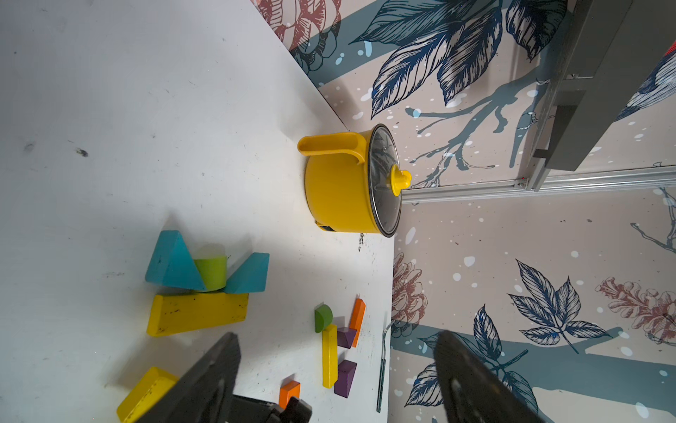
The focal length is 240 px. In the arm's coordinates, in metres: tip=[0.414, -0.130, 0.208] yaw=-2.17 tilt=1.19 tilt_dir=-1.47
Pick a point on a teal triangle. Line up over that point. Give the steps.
Teal triangle: at (172, 269)
Going straight down, the gripper lands at: (117, 298)
Error right in the image ≈ 0.021 m
Error up in the image ≈ 0.020 m
Image right, in the arm's axes = (cos(yaw), sin(yaw)) = (cos(-2.17), sin(-2.17)) = (-0.564, -0.826)
Image up, in the arm's axes = (-sin(yaw), cos(yaw)) = (0.826, -0.564)
Move = error right × image right + error up × image up = 0.021 × (-0.564, -0.826) + 0.020 × (0.826, -0.564) = (0.005, -0.029) m
Target = tip + move = (0.414, -0.130) + (0.005, -0.029) = (0.419, -0.159) m
Length of the move = √(0.005² + (-0.029)²) = 0.029 m
Lined up to begin with (within 0.02 m)? 0.029 ≥ 0.02, so no
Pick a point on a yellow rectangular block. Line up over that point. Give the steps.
Yellow rectangular block: at (329, 333)
Going straight down, the gripper lands at: (117, 298)
Error right in the image ≈ 0.300 m
Error up in the image ≈ -0.101 m
Image right, in the arm's axes = (cos(yaw), sin(yaw)) = (cos(-2.17), sin(-2.17)) = (-0.564, -0.826)
Image up, in the arm's axes = (-sin(yaw), cos(yaw)) = (0.826, -0.564)
Move = error right × image right + error up × image up = 0.300 × (-0.564, -0.826) + (-0.101) × (0.826, -0.564) = (-0.253, -0.191) m
Target = tip + move = (0.414, -0.130) + (-0.253, -0.191) = (0.161, -0.321) m
Length of the move = √((-0.253)² + (-0.191)²) = 0.317 m
Lined up to begin with (within 0.02 m)? 0.317 ≥ 0.02, so no
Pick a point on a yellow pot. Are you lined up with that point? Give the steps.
Yellow pot: at (355, 179)
Going straight down, the gripper lands at: (117, 298)
Error right in the image ≈ 0.210 m
Error up in the image ≈ 0.127 m
Image right, in the arm's axes = (cos(yaw), sin(yaw)) = (cos(-2.17), sin(-2.17)) = (-0.564, -0.826)
Image up, in the arm's axes = (-sin(yaw), cos(yaw)) = (0.826, -0.564)
Move = error right × image right + error up × image up = 0.210 × (-0.564, -0.826) + 0.127 × (0.826, -0.564) = (-0.014, -0.245) m
Target = tip + move = (0.414, -0.130) + (-0.014, -0.245) = (0.400, -0.375) m
Length of the move = √((-0.014)² + (-0.245)²) = 0.245 m
Lined up (within 0.02 m)? 0.245 ≥ 0.02, so no
